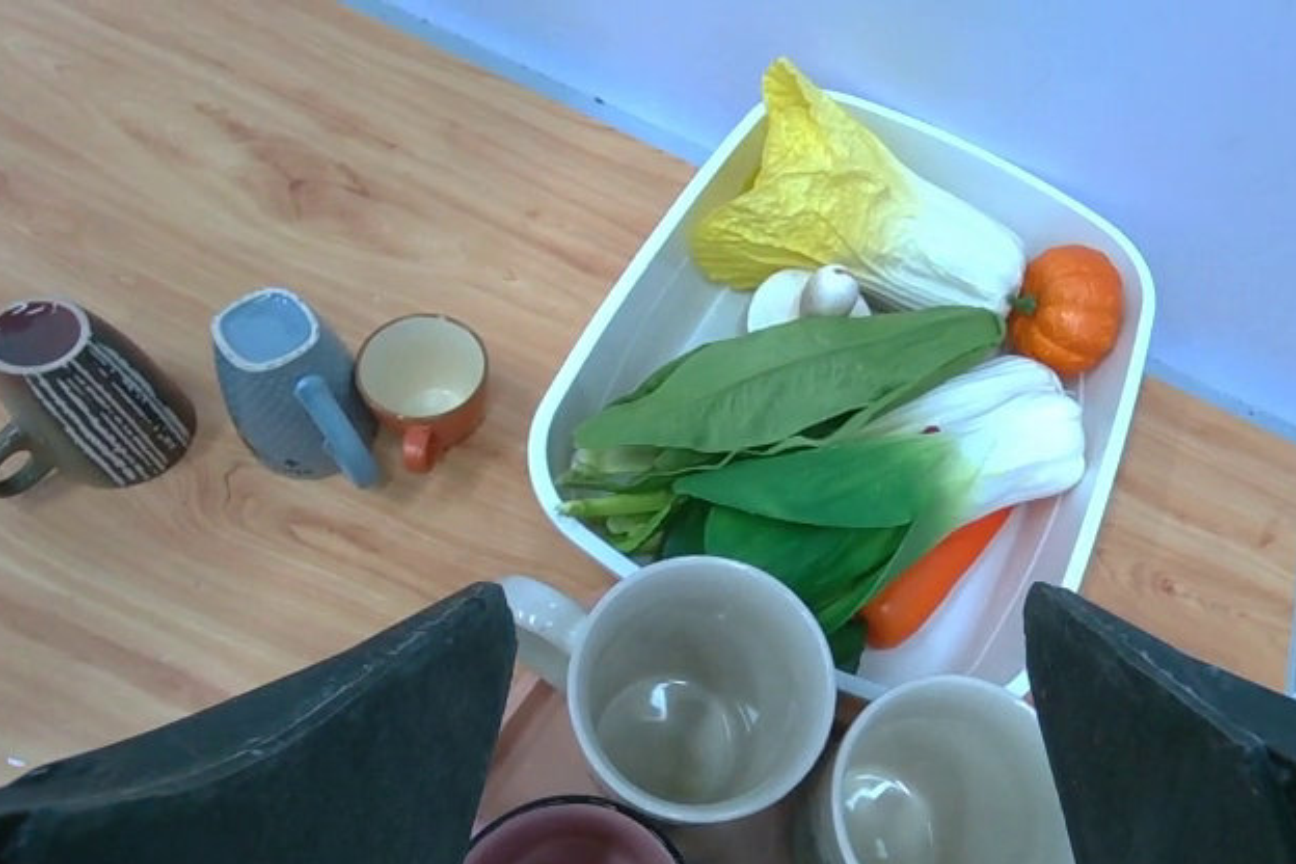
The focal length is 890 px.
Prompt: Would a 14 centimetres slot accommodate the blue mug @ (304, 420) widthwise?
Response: yes

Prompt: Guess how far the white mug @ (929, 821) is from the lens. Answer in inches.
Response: Looks like 16.7 inches.

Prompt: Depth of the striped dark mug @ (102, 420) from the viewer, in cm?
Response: Roughly 41.1 centimetres from the viewpoint.

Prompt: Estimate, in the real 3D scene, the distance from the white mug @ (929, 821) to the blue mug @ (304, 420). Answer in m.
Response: About 0.358 metres, straight-line.

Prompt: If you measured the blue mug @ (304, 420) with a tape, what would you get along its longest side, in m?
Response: It's 0.099 metres long.

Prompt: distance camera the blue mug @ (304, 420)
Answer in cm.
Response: Estimated at 43.1 centimetres.

